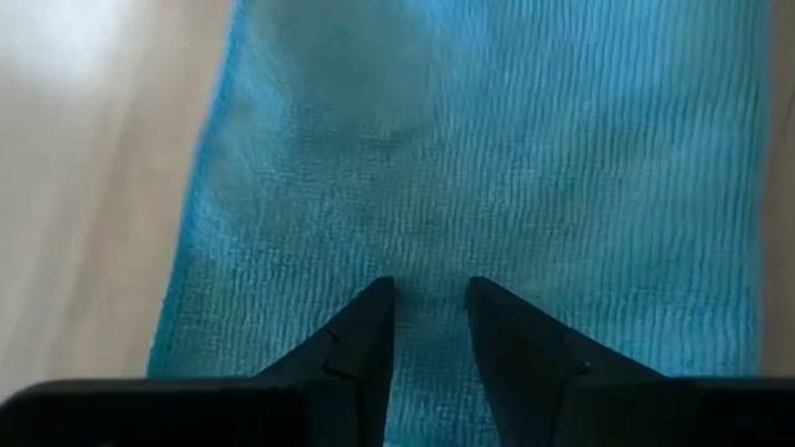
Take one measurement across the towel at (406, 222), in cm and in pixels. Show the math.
Actual size ~ 16.5 cm
Edges: (181, 222), (757, 222)
Size in pixels = 757 - 181 = 576 px
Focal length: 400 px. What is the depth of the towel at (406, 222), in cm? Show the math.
Distance from the camera = focal length * actual size / size in pixels = 400 * 16.5 / 576 = 11.5 cm
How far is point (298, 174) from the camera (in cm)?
12.3
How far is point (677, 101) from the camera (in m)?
0.108
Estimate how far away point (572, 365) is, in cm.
6.1
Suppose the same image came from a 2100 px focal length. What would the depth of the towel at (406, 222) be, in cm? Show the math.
Distance from the camera = focal length * actual size / size in pixels = 2100 * 16.5 / 576 = 60.2 cm
